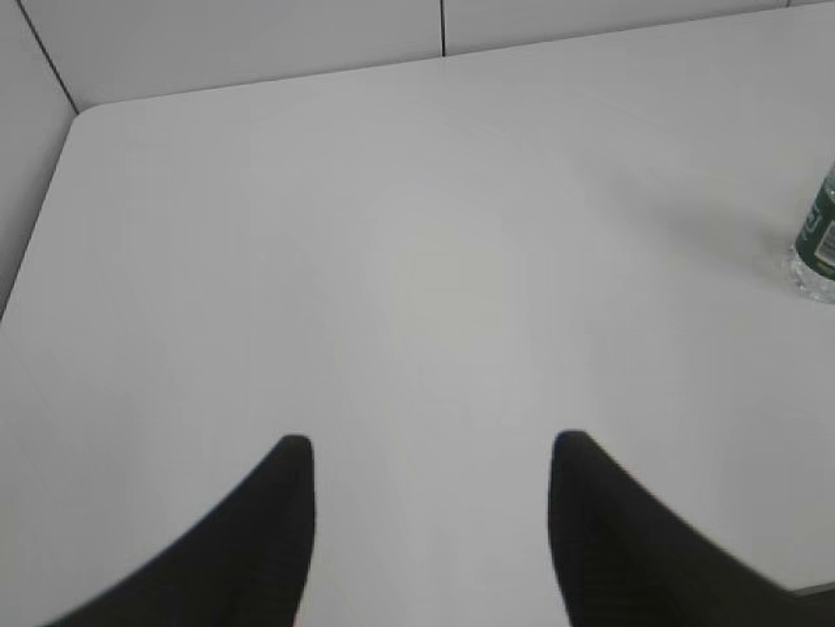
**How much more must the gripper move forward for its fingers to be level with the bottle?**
About 315 mm.

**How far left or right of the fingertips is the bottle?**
Right: 259 mm.

